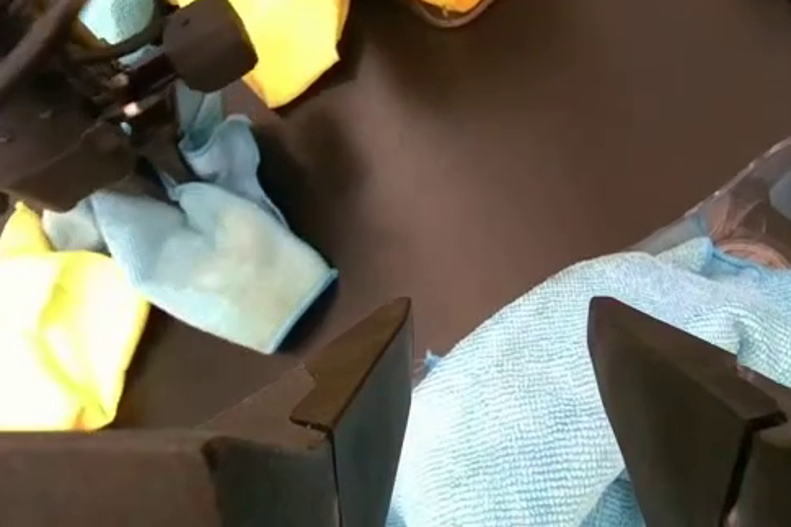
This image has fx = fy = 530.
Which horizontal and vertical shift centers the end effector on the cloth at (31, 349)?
left 26.9 cm, down 11.7 cm
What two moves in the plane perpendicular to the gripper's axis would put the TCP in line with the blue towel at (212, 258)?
left 14.8 cm, down 5.7 cm
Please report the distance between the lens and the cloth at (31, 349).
31.9 cm
